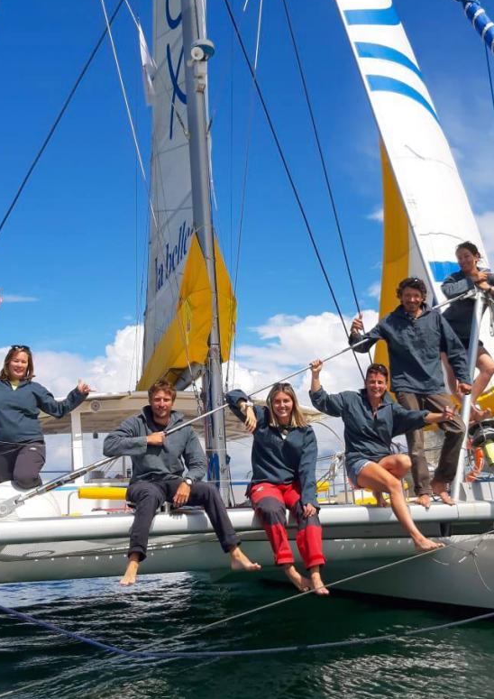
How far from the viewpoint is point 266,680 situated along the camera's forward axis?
464 cm

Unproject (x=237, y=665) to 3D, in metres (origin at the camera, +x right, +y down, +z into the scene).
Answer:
(-0.07, 2.42, 5.09)

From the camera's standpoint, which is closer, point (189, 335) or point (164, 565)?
point (164, 565)

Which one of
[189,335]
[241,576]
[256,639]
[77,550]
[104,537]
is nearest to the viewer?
[104,537]

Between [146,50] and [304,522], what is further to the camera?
[146,50]

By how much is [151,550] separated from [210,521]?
1527mm

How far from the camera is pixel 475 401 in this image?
17.8 feet

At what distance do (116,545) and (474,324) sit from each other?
3073mm

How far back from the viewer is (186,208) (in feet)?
29.7

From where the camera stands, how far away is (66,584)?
12866 mm

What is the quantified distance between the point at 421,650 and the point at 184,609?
3783mm

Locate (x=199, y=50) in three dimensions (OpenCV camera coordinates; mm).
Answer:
(-538, -3404, 7748)

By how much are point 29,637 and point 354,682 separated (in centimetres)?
380

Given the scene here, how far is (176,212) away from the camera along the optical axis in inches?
366

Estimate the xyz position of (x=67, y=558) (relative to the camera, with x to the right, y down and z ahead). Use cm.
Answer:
(-143, 166, 530)

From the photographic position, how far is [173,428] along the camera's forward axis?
13.9 feet

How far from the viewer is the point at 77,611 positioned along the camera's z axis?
8.38 m

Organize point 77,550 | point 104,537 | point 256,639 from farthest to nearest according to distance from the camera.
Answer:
point 256,639 → point 77,550 → point 104,537

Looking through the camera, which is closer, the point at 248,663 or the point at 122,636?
the point at 248,663

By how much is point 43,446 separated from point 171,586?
7.01 meters

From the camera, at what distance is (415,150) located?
7.36 meters

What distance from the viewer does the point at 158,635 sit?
21.3 ft

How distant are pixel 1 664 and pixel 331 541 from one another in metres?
3.03
